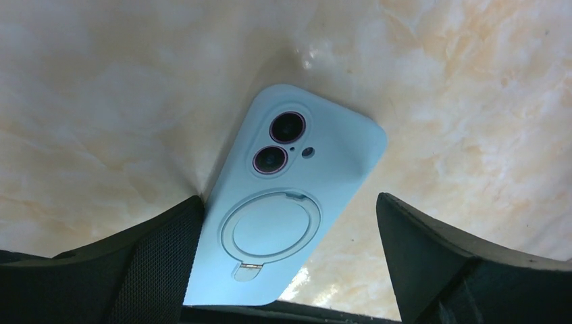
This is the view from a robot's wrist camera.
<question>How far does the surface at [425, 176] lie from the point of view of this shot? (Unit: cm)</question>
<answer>It's 19.3cm away.</answer>
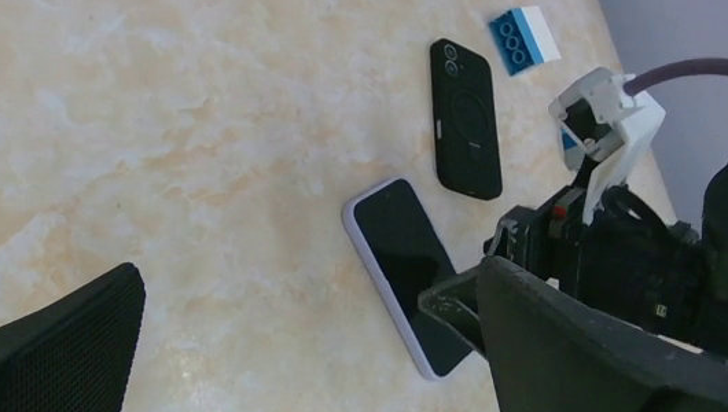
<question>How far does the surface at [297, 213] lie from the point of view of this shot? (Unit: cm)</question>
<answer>It's 42.1cm away.</answer>
